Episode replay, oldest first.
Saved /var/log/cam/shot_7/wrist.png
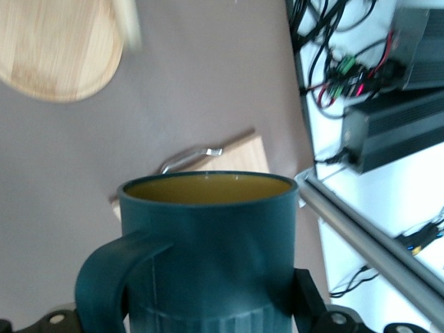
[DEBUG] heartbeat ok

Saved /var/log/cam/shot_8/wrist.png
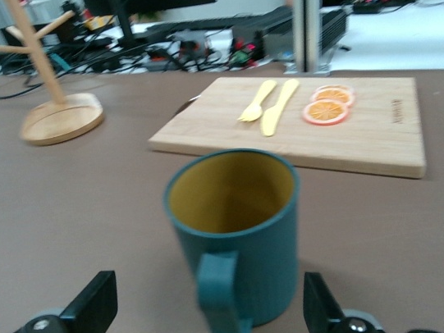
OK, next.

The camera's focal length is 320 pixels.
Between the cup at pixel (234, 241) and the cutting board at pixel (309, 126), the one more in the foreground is the cup.
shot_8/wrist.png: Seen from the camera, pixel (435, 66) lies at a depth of 0.543m.
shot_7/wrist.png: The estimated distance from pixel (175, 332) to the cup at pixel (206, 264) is 0.028m.
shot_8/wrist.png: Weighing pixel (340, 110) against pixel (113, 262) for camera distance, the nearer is pixel (113, 262).
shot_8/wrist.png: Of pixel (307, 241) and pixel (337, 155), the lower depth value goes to pixel (307, 241).
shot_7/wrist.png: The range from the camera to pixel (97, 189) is 0.438m.
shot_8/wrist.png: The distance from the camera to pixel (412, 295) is 0.213m.
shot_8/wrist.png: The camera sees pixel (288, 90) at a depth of 0.489m.
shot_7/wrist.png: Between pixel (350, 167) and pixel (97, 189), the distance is 0.436m.
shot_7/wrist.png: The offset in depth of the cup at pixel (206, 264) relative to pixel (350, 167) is -0.478m.
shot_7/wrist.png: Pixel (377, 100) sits 0.535m from the camera.
